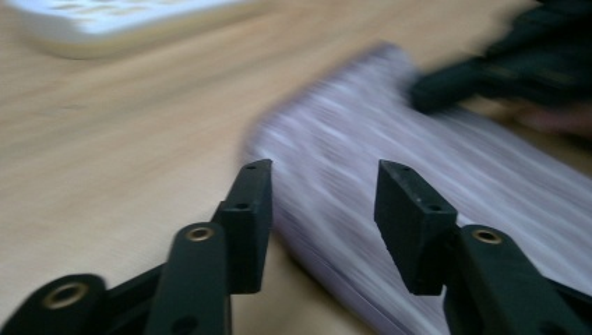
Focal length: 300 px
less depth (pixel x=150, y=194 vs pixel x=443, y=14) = pixel x=150, y=194
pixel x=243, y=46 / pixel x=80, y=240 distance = 146 mm
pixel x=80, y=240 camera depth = 113 mm
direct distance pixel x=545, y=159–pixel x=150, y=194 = 209 mm
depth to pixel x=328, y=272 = 117 mm
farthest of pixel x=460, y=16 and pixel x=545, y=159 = pixel x=460, y=16
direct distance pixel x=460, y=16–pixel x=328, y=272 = 286 mm
